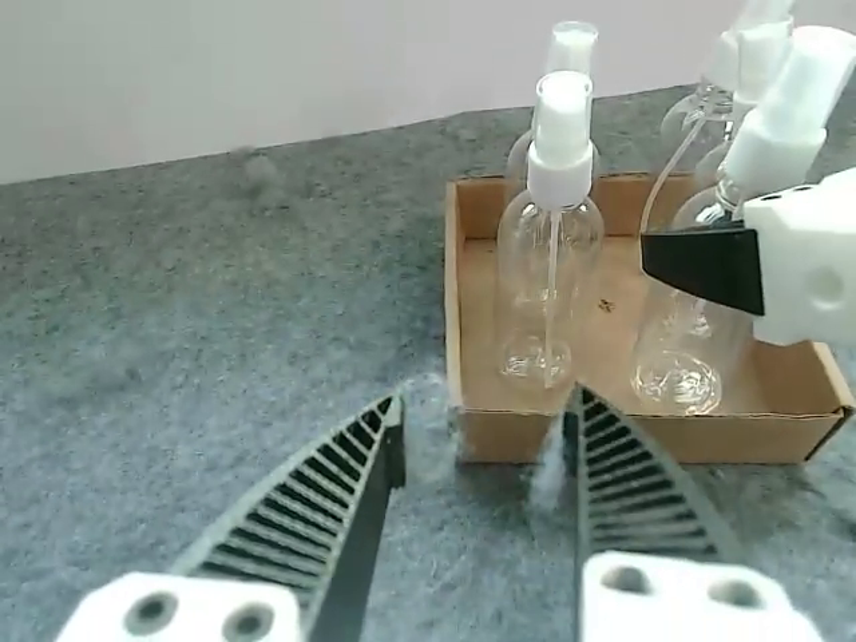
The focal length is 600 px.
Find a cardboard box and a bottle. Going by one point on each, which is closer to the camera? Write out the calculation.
Cardboard box: pixel (789, 400), depth ≈ 26.3 cm
Bottle: pixel (551, 226), depth ≈ 22.2 cm
Compare the depths: 22.2 < 26.3
Answer: bottle
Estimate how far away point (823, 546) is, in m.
0.234
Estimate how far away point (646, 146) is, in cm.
41.9
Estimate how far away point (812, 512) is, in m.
0.243
